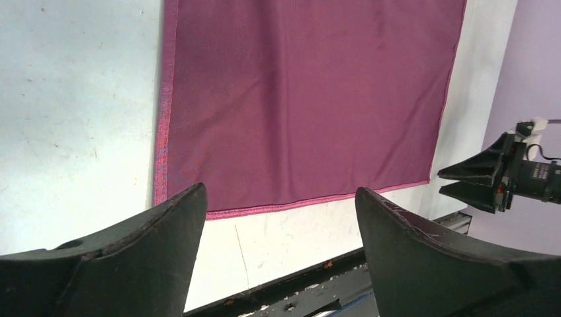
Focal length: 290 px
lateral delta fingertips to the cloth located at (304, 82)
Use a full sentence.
The horizontal offset in the image from the tool tip to the cloth located at (304, 82) is 2.4 cm right.
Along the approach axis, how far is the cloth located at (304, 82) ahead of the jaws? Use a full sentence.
The approach-axis offset between the TCP and the cloth located at (304, 82) is 15.1 cm.
